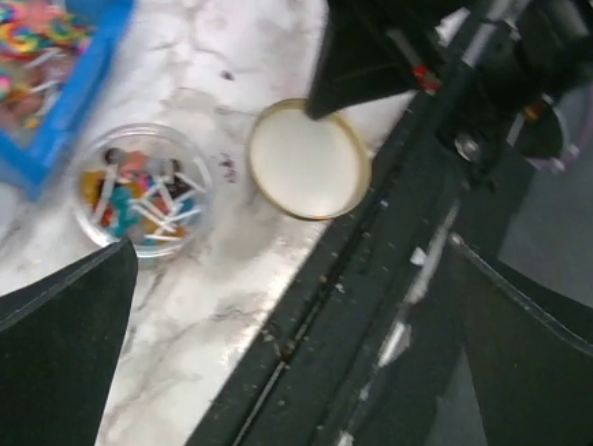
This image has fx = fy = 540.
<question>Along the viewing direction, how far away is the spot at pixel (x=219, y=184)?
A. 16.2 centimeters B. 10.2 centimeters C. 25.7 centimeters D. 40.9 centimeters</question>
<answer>D</answer>
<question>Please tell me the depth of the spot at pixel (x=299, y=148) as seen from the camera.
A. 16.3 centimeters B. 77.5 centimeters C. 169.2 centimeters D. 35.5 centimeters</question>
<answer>D</answer>
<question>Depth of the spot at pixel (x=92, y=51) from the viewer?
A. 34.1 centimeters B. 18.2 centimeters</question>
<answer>A</answer>
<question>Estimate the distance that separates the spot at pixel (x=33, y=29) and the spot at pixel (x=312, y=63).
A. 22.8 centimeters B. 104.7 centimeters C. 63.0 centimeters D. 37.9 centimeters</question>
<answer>A</answer>
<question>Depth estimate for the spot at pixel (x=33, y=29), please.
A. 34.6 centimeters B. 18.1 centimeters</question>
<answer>A</answer>
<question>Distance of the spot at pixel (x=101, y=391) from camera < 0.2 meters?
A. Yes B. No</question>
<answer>A</answer>
